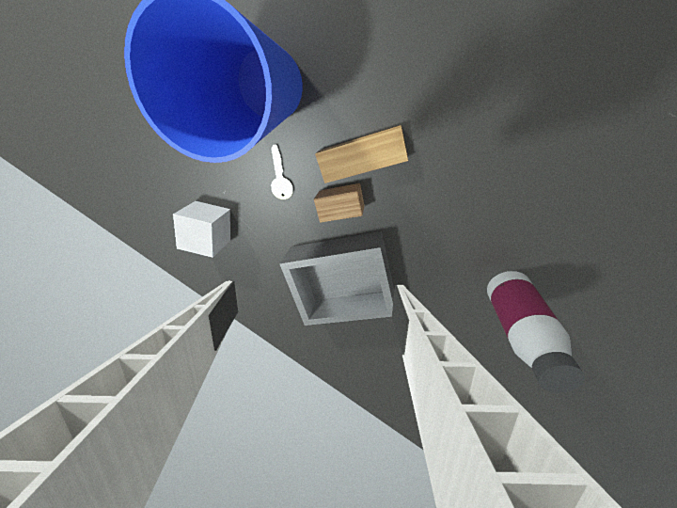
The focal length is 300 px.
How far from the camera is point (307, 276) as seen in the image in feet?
1.157

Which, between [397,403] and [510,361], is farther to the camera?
[397,403]

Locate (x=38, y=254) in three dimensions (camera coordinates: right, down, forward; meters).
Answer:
(-1.367, 0.002, 1.365)

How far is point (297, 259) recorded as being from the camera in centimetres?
30.7

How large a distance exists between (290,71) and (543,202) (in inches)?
9.67

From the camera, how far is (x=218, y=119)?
22.8 cm

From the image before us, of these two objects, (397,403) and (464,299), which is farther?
(397,403)

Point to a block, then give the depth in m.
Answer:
[339, 203], 0.277 m

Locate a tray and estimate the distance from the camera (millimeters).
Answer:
(340,280), 349 millimeters

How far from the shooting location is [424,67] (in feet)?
0.785

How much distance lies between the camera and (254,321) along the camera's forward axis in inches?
16.01

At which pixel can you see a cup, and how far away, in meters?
(208, 77), 0.225 meters

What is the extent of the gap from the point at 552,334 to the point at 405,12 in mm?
272

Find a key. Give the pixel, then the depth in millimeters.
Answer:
(280, 180), 300 millimeters

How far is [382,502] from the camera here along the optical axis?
78.93 inches

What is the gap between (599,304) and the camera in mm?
316

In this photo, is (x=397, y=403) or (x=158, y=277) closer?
(x=397, y=403)

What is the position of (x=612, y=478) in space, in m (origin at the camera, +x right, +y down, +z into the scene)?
(0.413, 0.338, 0.452)

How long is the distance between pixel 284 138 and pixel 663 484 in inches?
28.02

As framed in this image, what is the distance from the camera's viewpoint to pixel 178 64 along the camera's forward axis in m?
0.196

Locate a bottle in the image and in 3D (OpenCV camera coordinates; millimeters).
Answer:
(535, 332), at (159, 64, 243)

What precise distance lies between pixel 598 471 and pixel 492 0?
2.052ft
